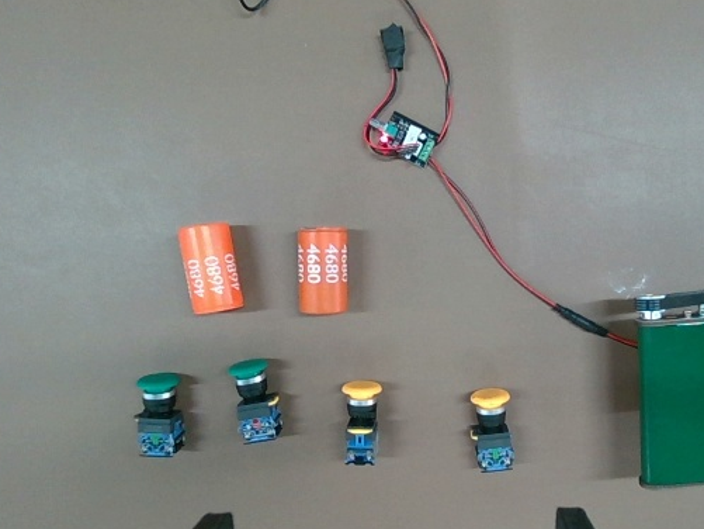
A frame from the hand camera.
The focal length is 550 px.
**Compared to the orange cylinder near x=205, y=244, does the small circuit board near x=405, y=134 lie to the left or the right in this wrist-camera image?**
right

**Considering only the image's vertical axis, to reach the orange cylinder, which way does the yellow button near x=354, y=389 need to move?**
up

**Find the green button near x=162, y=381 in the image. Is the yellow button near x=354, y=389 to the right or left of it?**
right

